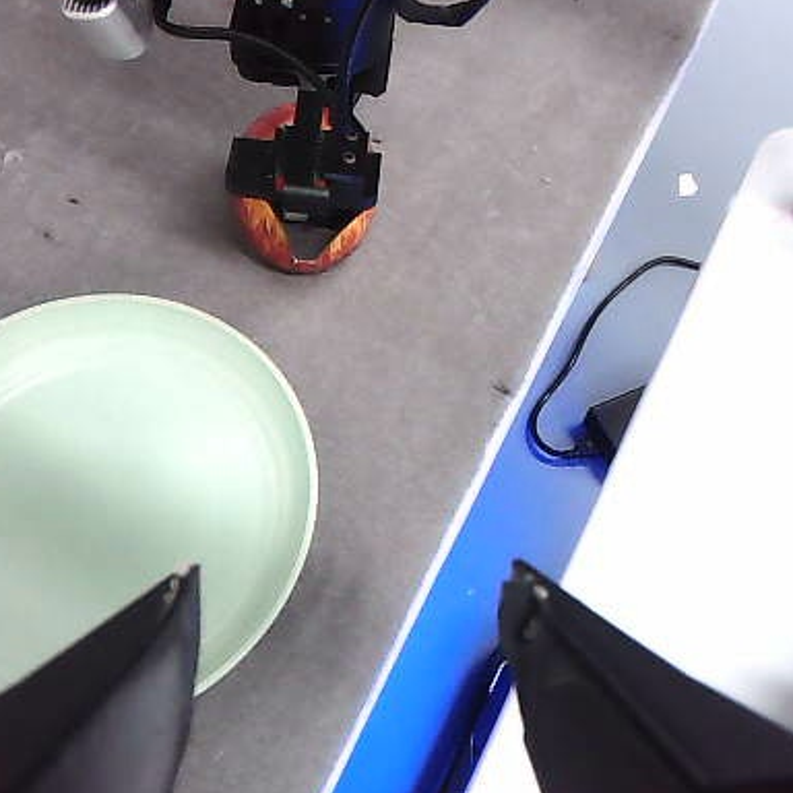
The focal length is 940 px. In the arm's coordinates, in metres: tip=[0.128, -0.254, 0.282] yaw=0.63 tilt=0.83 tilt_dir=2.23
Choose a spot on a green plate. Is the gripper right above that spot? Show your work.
Green plate: pixel (102, 445)
Going straight down, the gripper lands at: (385, 788)
Error right in the image ≈ -0.130 m
Error up in the image ≈ 0.151 m
Image right, in the arm's axes = (cos(yaw), sin(yaw)) = (cos(0.63), sin(0.63)) = (0.808, 0.589)
Image up, in the arm's axes = (-sin(yaw), cos(yaw)) = (-0.589, 0.808)
Move = error right · image right + error up · image up = -0.130 · (0.808, 0.589) + 0.151 · (-0.589, 0.808) = (-0.194, 0.045) m
Goal = tip + move = (0.128, -0.254) + (-0.194, 0.045) = (-0.066, -0.209) m
Length of the move = √((-0.194)² + 0.045²) = 0.199 m
Lined up (within 0.02 m)? 0.199 ≥ 0.02, so no
